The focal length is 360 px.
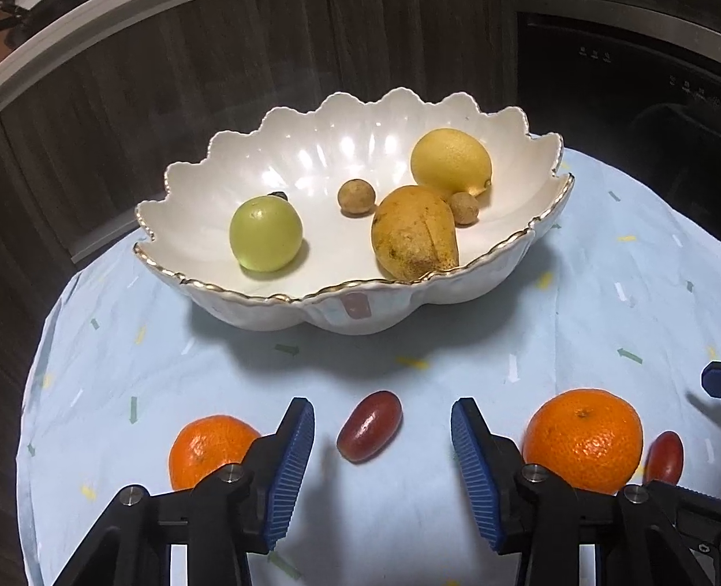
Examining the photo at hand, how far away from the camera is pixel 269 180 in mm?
298

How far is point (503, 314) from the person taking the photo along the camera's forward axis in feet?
0.58

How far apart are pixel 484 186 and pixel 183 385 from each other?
23.0 cm

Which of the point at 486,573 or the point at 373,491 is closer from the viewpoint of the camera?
the point at 486,573

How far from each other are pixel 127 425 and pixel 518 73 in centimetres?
86.6

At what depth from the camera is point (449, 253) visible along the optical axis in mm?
182

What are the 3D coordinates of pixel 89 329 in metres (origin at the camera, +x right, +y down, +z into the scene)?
(-0.217, 0.025, 0.221)

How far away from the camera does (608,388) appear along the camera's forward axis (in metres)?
0.14

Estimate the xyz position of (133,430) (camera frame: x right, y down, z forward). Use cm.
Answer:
(-12.6, 7.2, 15.4)

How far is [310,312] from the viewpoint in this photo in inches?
5.12

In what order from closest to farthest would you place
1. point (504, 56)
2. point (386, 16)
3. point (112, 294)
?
point (112, 294), point (386, 16), point (504, 56)

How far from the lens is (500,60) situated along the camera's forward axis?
0.63 meters

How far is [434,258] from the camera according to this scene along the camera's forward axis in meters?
0.18

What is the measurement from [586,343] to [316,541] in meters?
0.16

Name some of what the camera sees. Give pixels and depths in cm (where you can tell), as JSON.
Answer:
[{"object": "brown pear", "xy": [414, 233], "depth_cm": 18.4}, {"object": "oven", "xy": [675, 114]}, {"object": "lemon", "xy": [451, 161], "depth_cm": 22.4}, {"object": "small mandarin", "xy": [210, 449], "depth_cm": 11.3}, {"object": "white scalloped bowl", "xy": [248, 303], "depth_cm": 13.0}, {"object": "green fruit", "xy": [265, 233], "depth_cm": 20.3}]

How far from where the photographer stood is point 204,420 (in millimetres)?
126

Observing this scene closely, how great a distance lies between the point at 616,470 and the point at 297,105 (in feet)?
2.11

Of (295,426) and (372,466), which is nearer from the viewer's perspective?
(295,426)
